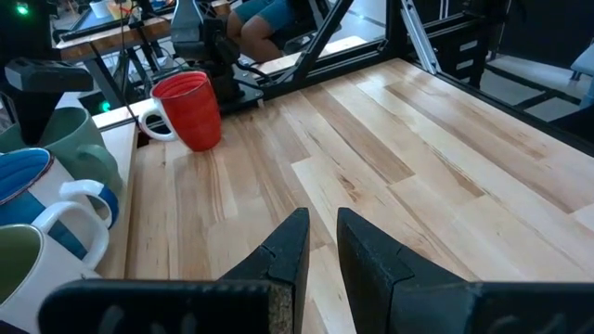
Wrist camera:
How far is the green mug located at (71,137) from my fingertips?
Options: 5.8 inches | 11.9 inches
11.9 inches
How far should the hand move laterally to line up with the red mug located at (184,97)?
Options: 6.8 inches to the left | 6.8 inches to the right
6.8 inches to the left
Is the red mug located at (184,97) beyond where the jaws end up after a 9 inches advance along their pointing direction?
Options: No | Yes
Yes
